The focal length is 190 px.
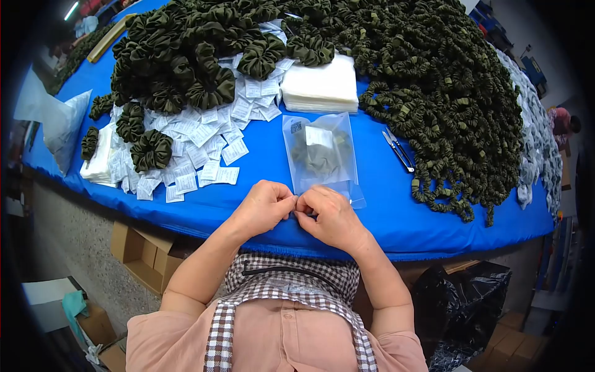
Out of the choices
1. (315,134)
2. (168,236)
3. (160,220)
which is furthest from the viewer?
(168,236)

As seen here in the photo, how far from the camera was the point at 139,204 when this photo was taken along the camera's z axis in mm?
315

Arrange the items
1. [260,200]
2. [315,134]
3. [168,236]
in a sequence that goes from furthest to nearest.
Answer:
[168,236] → [315,134] → [260,200]

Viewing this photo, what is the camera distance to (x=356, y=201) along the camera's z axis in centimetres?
30.7

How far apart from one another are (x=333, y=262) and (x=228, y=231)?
357mm

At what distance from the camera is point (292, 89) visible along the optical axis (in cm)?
32.5

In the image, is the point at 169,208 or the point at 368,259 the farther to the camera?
the point at 169,208

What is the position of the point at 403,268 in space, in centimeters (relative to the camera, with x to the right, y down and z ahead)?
(41.9, 33.0, 63.9)

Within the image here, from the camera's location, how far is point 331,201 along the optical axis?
10.04 inches

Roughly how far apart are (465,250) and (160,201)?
0.727 m

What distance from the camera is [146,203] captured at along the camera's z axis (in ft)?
1.037

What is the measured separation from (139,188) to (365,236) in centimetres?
45.1

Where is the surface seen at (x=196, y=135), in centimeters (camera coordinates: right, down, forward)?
(-18.5, -9.1, 30.0)

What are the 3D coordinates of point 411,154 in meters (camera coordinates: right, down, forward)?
(0.230, -0.065, 0.343)

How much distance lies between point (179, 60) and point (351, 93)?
0.323 metres

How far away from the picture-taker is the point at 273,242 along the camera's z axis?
32.6 cm

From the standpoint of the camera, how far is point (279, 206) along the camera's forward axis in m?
0.264

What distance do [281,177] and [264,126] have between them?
0.356 feet

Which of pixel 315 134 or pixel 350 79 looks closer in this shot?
pixel 315 134

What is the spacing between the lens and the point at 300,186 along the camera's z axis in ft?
0.990

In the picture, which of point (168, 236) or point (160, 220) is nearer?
point (160, 220)

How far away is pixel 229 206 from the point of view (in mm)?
326

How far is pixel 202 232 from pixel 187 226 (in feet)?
0.122
